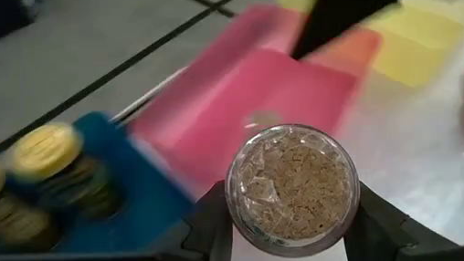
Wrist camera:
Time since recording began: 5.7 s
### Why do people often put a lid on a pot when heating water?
A lid keeps heat and steam in, so the water boils sooner.

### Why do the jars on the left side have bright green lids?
The lid that can be seen clearly on the left is yellow, not green.

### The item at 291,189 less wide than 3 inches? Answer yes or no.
Yes

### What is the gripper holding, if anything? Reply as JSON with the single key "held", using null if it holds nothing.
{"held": "round clear container with brown grainy contents"}

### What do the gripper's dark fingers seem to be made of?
Black plastic or rubber

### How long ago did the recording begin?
5.7 seconds

